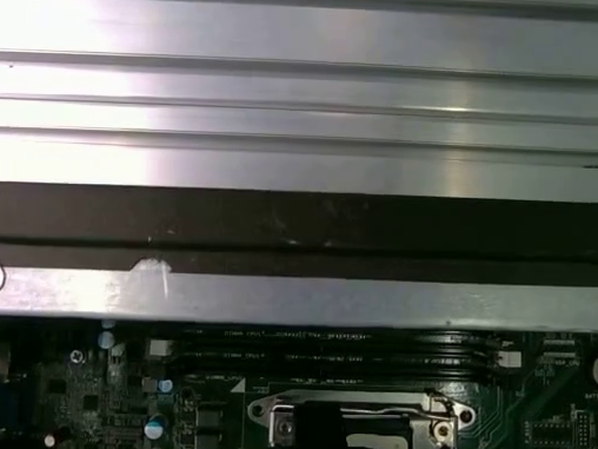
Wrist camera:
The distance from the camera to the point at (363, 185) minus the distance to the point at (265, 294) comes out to 7.1 inches.
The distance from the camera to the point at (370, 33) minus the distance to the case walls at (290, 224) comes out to 7.3 inches.
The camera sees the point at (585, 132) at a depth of 9.9 inches.
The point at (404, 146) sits 9.8 inches from the camera.
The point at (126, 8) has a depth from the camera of 9.7 inches.
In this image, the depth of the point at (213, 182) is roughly 9.5 inches.
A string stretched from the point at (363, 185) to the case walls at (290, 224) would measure 7.3 inches.
